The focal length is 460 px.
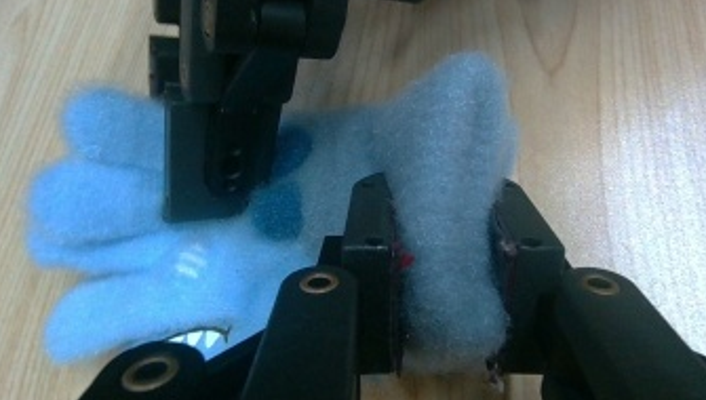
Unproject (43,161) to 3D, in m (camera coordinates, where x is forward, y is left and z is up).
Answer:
(0.175, 0.112, 0.014)

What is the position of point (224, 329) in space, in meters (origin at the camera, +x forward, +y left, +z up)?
(0.103, 0.028, -0.029)

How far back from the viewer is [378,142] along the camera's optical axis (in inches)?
4.00

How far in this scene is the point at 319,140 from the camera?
11.2 centimetres

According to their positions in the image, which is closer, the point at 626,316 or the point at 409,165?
the point at 626,316

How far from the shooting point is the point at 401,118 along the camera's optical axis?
0.096 meters

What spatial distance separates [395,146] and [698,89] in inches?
3.32

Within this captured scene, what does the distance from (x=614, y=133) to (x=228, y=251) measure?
0.100 metres

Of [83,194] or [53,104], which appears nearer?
[83,194]

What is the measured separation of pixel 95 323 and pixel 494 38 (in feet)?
0.421

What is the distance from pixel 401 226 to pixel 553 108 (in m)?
0.067

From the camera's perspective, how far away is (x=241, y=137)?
9.2 centimetres

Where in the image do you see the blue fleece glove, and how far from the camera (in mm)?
(260, 220), 107 mm

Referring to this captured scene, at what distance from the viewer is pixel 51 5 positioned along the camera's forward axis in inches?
8.44

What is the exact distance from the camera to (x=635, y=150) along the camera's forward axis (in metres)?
0.110

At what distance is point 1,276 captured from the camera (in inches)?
6.24

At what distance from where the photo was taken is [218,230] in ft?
0.350

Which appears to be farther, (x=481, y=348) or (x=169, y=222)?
(x=169, y=222)
